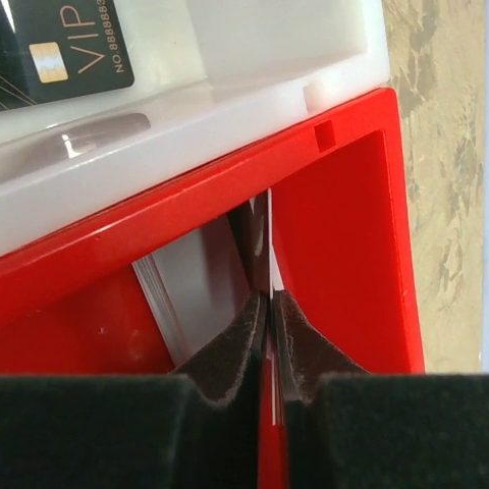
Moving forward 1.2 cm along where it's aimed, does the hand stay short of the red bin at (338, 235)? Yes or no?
Yes.
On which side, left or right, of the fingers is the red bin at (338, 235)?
Right, judging by the image.
